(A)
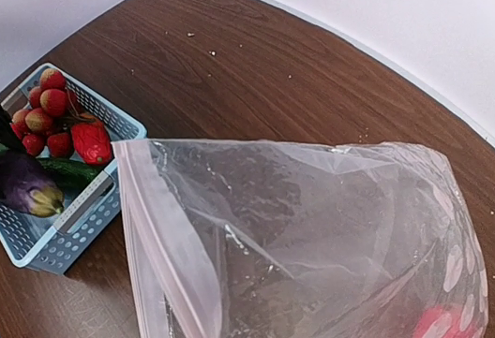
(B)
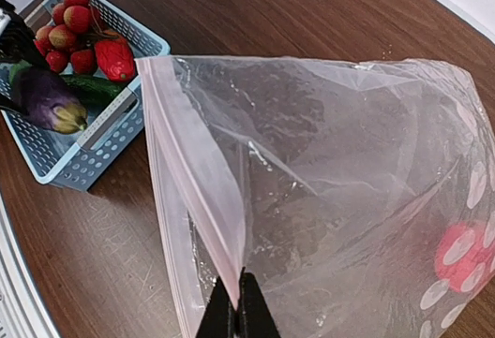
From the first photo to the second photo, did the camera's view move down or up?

down

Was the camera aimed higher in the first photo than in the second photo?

yes

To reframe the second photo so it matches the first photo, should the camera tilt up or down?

up

